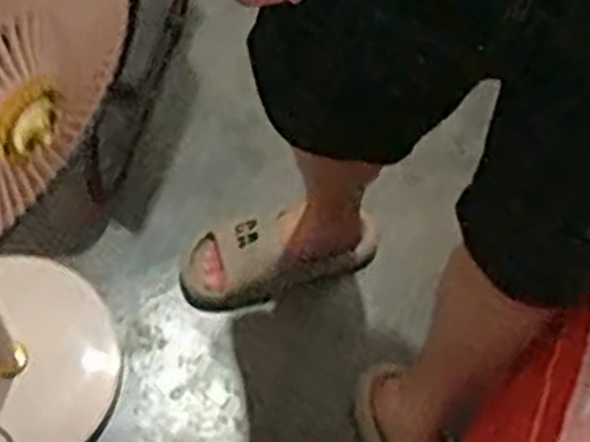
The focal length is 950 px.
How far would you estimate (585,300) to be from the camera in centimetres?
89.7

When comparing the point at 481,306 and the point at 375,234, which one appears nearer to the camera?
the point at 481,306

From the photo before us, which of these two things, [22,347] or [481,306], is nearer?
[481,306]

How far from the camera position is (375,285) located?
137.8 centimetres

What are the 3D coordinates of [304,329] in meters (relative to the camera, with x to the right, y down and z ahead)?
(0.011, 0.153, 1.365)

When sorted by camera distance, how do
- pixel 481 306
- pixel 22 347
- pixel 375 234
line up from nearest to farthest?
pixel 481 306 < pixel 22 347 < pixel 375 234

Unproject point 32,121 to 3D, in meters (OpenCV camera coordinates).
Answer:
(-0.147, -0.055, 0.517)

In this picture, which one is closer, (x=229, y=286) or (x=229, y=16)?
(x=229, y=286)

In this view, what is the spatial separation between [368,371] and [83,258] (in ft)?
1.42

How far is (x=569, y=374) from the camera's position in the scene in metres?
0.90

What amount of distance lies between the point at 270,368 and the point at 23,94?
884 mm

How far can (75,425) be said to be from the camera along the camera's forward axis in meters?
1.27

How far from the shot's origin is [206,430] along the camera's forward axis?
4.264 feet

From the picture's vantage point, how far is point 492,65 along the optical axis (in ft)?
2.33

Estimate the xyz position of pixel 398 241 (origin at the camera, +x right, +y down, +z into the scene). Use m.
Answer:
(0.145, 0.027, 1.389)

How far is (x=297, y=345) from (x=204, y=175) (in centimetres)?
28.9

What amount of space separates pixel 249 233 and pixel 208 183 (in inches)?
4.86

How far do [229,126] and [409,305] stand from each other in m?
0.38

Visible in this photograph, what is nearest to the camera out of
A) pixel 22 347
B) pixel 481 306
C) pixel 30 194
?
pixel 30 194

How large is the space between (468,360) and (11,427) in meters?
0.60

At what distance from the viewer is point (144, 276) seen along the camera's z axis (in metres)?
1.37

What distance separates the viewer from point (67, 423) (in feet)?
4.16

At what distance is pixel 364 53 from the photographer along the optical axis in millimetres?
784
